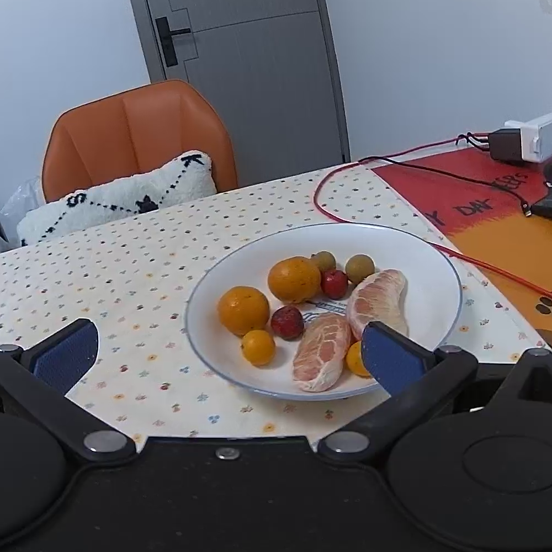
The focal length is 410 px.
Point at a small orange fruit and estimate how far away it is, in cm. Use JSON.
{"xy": [244, 309], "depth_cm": 30.2}
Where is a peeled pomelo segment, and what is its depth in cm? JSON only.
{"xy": [376, 300], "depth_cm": 28.9}
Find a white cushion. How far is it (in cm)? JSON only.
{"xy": [186, 178], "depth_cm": 93.3}
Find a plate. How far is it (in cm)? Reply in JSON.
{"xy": [431, 300], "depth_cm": 27.5}
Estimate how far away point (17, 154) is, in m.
1.857
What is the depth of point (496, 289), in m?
0.286
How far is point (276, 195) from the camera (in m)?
0.572
